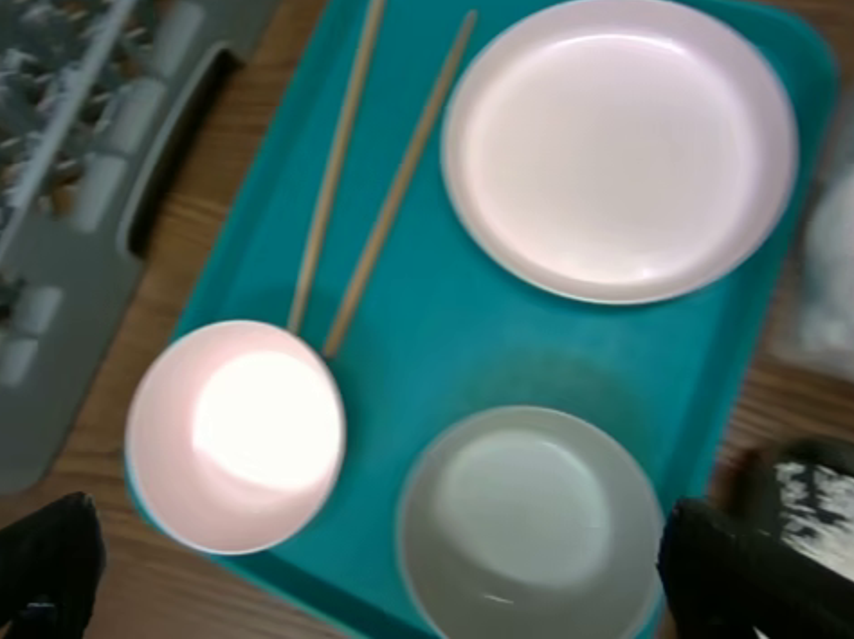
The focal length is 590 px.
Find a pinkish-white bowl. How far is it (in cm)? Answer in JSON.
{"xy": [242, 432], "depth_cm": 33.5}
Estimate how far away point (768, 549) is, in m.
0.07
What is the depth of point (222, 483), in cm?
32.4
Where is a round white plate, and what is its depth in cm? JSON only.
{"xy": [618, 143], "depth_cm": 33.7}
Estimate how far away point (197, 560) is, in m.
0.34
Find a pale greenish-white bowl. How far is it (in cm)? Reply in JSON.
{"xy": [528, 521], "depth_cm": 30.3}
